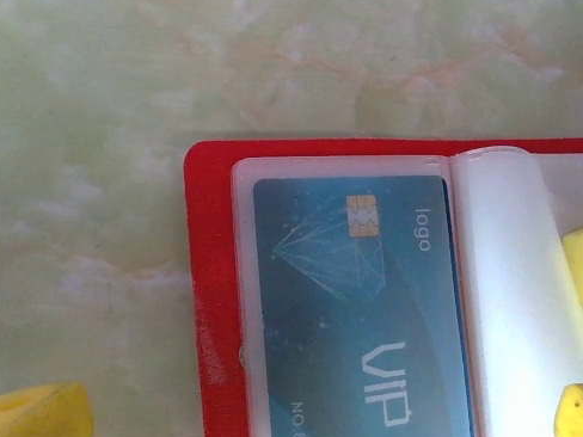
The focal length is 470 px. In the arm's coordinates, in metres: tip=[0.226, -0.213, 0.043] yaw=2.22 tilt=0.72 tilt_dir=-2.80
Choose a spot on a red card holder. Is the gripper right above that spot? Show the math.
Red card holder: pixel (212, 340)
Where the gripper would land: (301, 367)
Gap right in the image ≈ -0.022 m
Gap up in the image ≈ 0.006 m
Image right, in the arm's axes = (cos(yaw), sin(yaw)) = (cos(2.22), sin(2.22)) = (-0.605, 0.797)
Image up, in the arm's axes = (-sin(yaw), cos(yaw)) = (-0.797, -0.605)
Move = gap right × image right + gap up × image up = -0.022 × (-0.605, 0.797) + 0.006 × (-0.797, -0.605) = (0.009, -0.021) m
Goal = tip + move = (0.226, -0.213) + (0.009, -0.021) = (0.235, -0.234) m
Length of the move = √(0.009² + (-0.021)²) = 0.023 m
Lined up (within 0.02 m)? 0.023 ≥ 0.02, so no
